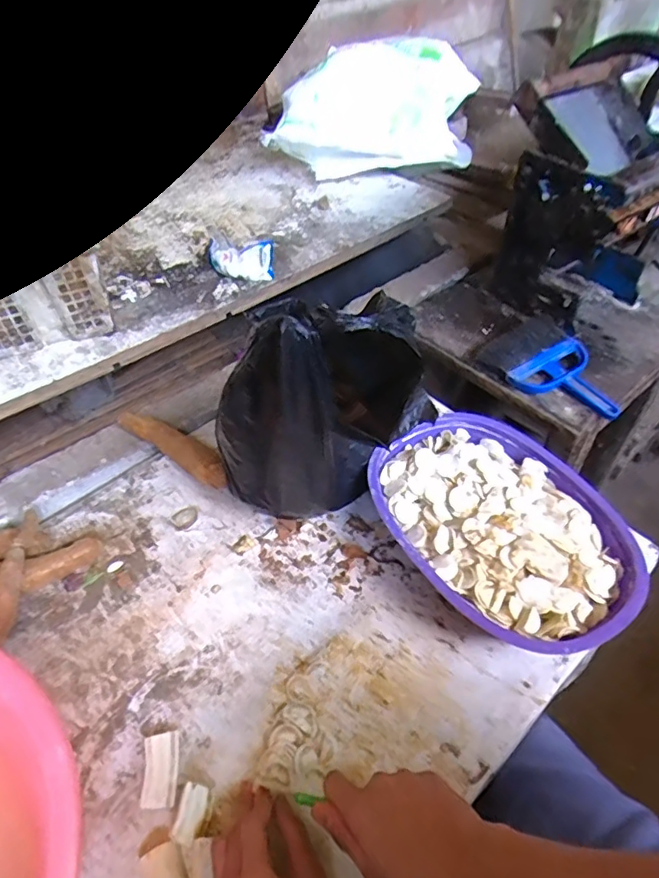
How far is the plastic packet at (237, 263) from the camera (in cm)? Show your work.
Edge pixels: (209, 260), (273, 261)
Actual size ≈ 11.9 cm
Apparent size = √((273 - 209)² + (261 - 260)²) = 64 px
Focal length ≈ 540 px
Depth = focal length · actual size / apparent size = 540 · 11.9 / 64 = 100.4 cm
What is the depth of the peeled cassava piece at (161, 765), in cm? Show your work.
Edge pixels: (163, 733), (157, 810)
Actual size ≈ 6.9 cm
Apparent size = √((163 - 157)² + (810 - 733)²) = 77 px
Depth = focal length · actual size / apparent size = 540 · 6.9 / 77 = 48.4 cm
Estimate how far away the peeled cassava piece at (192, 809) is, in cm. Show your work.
Edge pixels: (199, 783), (181, 845)
Actual size ≈ 5.3 cm
Apparent size = √((199 - 181)² + (845 - 783)²) = 65 px
Depth = focal length · actual size / apparent size = 540 · 5.3 / 65 = 44.0 cm
